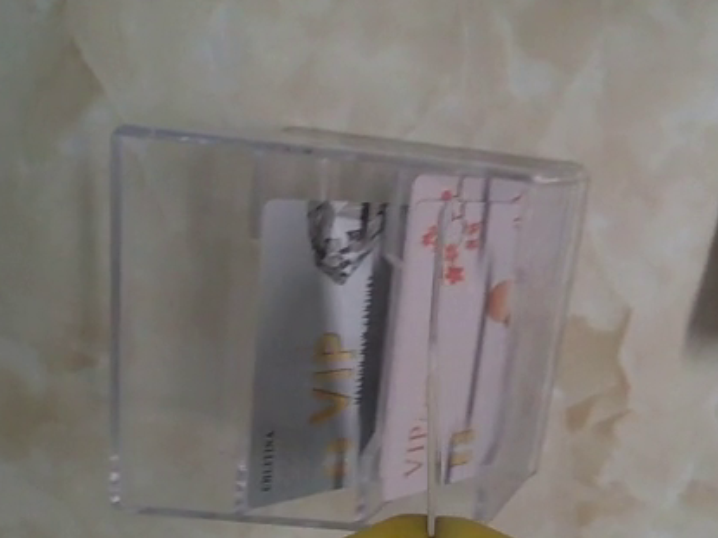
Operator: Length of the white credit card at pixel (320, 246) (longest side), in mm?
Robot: I'd guess 83 mm.
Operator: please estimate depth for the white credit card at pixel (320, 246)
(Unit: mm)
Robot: That's 176 mm.
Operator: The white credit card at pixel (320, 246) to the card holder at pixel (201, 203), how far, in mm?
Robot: Around 71 mm.
